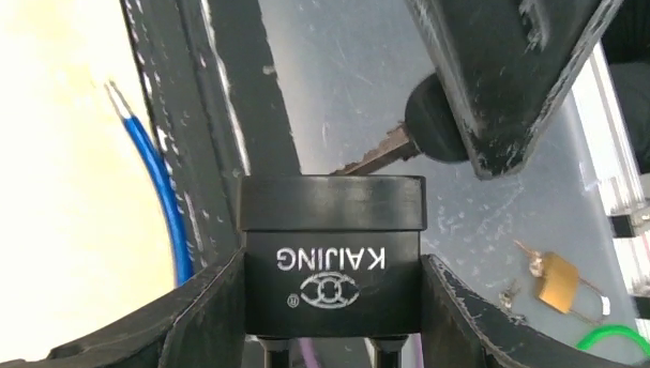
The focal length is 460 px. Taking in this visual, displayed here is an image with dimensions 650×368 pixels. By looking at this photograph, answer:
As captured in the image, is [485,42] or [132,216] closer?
[485,42]

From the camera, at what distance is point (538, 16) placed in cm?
9.5

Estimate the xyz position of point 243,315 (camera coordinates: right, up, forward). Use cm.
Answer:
(-2.2, -3.6, 12.8)

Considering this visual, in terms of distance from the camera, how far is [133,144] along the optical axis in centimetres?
37.5

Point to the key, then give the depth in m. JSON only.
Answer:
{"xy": [403, 146], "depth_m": 0.134}

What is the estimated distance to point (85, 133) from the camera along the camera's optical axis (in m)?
0.363

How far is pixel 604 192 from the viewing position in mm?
573

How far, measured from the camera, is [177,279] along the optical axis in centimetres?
36.6

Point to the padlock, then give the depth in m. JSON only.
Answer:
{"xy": [333, 247], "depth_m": 0.126}

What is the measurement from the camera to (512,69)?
0.102m

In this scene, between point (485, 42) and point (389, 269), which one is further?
point (389, 269)

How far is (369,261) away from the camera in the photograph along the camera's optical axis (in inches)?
4.97

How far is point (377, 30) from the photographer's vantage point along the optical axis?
0.475 meters

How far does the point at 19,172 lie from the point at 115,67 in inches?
4.13

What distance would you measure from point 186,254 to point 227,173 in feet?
0.240

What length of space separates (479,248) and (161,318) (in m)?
0.437

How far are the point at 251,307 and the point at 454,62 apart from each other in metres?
0.087

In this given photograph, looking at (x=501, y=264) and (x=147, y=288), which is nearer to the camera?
(x=147, y=288)

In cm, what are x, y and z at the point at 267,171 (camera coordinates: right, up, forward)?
(-4.9, 1.1, 40.3)
